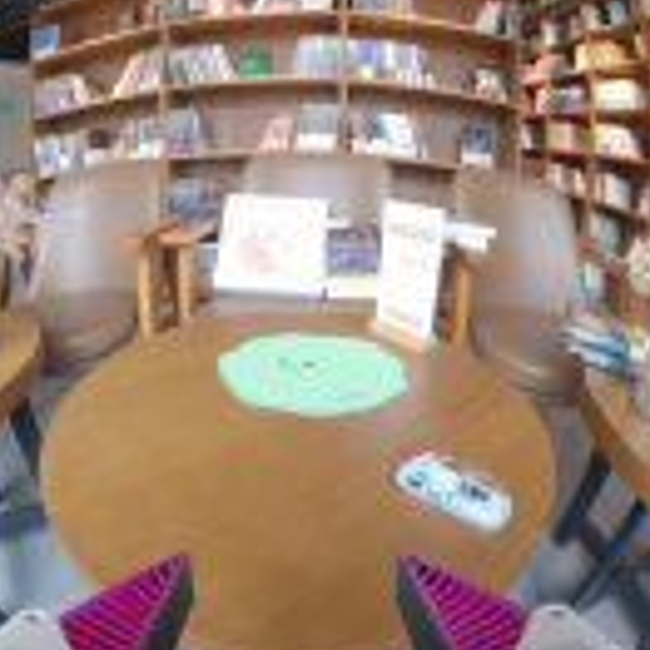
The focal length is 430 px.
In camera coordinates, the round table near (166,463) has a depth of 0.4 metres.
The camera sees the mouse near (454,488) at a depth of 0.4 metres.
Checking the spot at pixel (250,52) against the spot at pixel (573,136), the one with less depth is the spot at pixel (250,52).
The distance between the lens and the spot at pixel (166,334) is 0.7 metres.
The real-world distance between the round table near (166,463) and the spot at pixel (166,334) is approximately 0.3 metres.
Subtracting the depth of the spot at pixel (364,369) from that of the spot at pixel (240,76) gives 1.4 metres.
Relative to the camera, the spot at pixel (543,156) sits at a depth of 3.6 metres.
